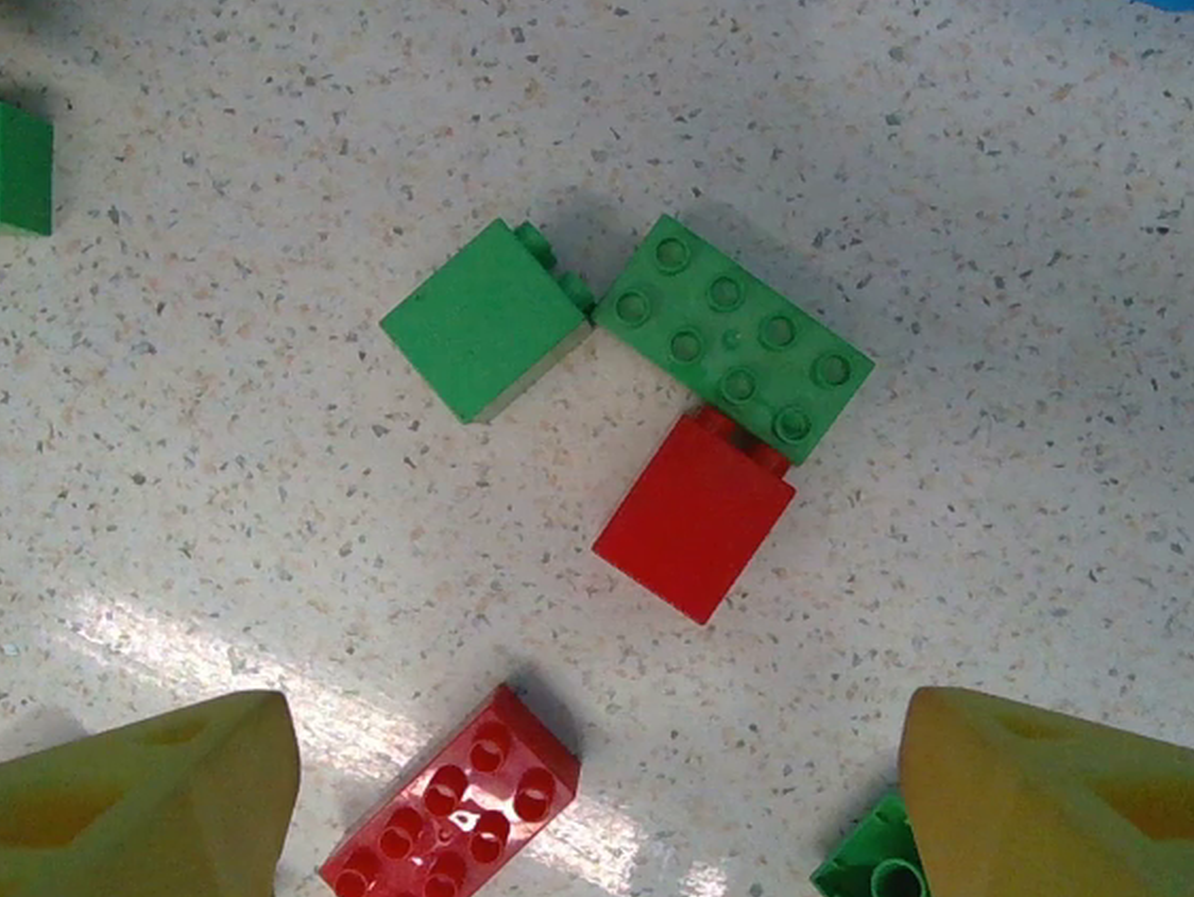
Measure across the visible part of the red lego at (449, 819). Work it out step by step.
Real span ≈ 3.0 cm
Endpoints: (412, 782), (498, 868)
Span in pixels = √((498 − 412)² + (868 − 782)²) = 122 px
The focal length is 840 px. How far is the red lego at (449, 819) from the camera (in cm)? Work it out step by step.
Distance = focal length × real span ÷ span in pixels = 840 × 3.0 ÷ 122 = 20.7 cm
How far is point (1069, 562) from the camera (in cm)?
21.5
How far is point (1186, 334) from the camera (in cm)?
21.3
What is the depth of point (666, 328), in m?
0.203
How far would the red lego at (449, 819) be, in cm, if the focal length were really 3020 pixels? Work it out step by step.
Distance = focal length × real span ÷ span in pixels = 3020 × 3.0 ÷ 122 = 74.3 cm
